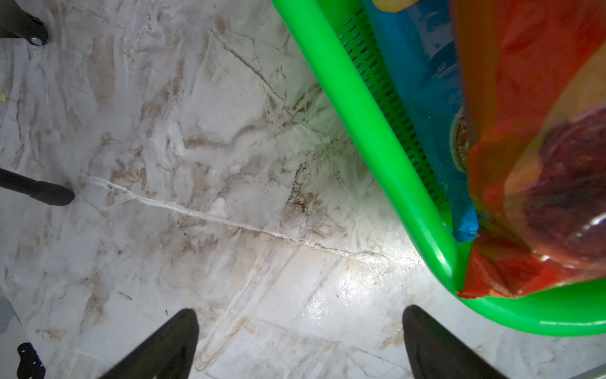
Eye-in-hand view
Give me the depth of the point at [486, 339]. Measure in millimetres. Roughly 191mm from the viewpoint.
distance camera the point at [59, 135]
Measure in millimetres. 204mm from the camera.
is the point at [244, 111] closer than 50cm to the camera Yes
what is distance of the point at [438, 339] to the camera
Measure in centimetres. Estimated at 7.1cm.
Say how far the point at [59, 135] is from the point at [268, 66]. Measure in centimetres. Roughly 21.1cm in a straight line.
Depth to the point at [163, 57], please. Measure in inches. 7.5in from the camera.
